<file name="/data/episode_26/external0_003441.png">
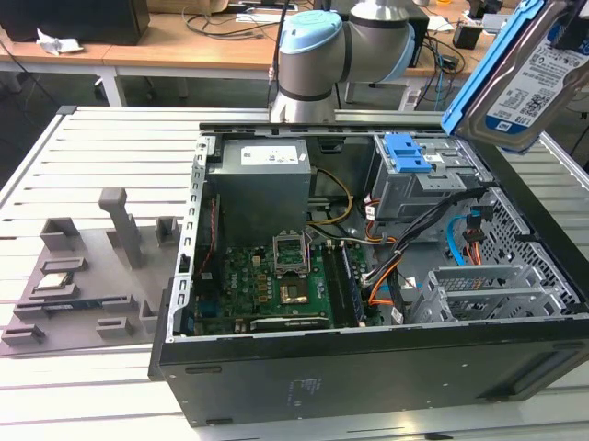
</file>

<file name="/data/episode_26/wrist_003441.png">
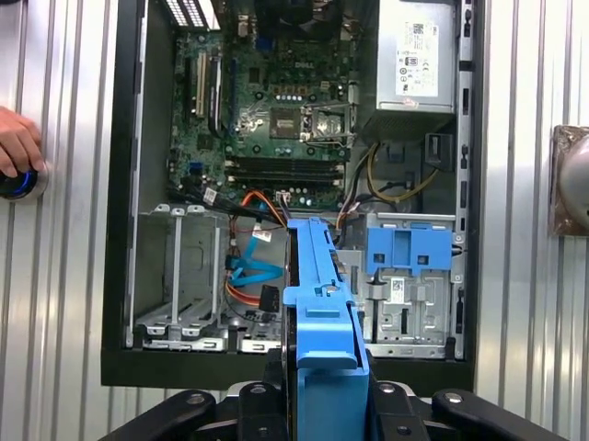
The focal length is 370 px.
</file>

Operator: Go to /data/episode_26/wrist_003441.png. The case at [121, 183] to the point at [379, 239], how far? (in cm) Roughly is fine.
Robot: 25 cm
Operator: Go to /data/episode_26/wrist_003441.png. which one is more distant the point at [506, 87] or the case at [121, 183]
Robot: the point at [506, 87]
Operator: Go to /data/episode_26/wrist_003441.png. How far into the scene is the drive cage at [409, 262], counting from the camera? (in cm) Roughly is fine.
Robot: 35 cm
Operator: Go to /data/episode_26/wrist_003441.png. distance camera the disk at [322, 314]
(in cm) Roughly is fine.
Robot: 12 cm
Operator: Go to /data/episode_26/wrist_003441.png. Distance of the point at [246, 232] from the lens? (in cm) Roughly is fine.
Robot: 46 cm
